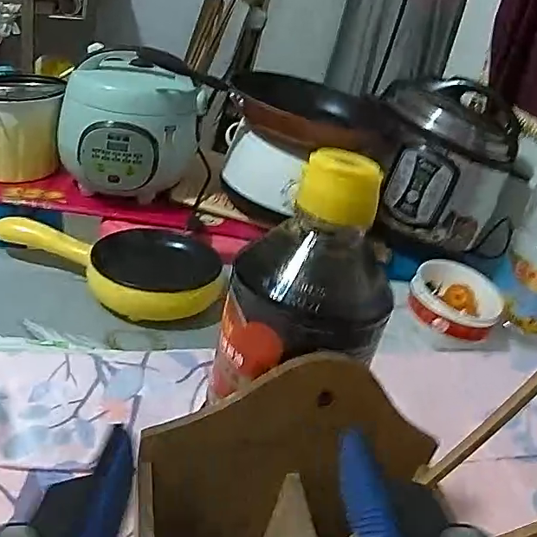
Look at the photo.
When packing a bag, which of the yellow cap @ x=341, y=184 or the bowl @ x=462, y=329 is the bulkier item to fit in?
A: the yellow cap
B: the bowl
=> B
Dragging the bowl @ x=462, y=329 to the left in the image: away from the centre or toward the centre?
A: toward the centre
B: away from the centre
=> A
